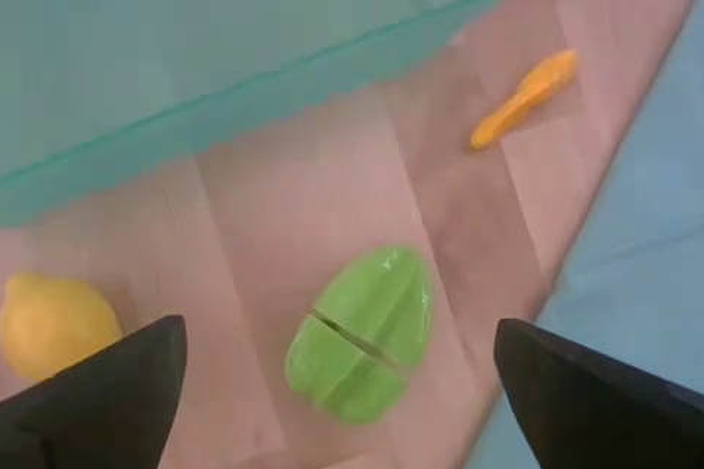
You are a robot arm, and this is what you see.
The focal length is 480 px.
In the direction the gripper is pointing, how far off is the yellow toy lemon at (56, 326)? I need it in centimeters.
6.2
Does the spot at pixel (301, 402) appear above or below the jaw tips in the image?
below
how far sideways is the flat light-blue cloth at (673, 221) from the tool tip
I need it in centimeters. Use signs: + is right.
16.8
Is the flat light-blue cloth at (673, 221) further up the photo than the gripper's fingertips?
yes
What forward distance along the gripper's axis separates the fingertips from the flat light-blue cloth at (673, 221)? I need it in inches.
4.9
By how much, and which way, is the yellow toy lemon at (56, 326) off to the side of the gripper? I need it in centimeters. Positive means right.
-10.2
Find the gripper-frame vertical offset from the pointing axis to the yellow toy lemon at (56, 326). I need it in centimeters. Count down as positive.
2.9
